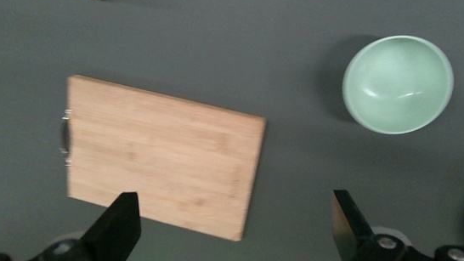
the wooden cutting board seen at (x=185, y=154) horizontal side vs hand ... left
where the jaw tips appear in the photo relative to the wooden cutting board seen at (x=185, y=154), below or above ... below
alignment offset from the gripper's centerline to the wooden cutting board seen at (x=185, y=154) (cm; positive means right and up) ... (-11.1, -8.3)
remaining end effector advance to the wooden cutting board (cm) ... 38.1
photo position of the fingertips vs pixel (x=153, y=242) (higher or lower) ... higher
